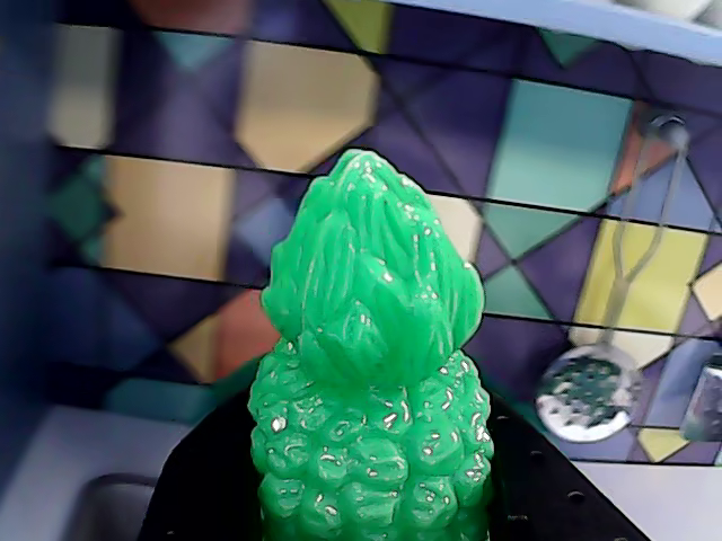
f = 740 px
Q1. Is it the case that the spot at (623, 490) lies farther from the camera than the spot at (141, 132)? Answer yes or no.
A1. Yes

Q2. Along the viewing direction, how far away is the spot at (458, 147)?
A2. ~29.9 centimetres

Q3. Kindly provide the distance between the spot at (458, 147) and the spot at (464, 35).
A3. ~4.4 centimetres

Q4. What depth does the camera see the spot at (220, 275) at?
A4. ~32.3 centimetres

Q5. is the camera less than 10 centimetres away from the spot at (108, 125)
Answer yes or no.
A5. No

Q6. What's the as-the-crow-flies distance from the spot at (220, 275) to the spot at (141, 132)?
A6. ~7.0 centimetres

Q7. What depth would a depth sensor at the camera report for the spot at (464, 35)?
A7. ~28.1 centimetres

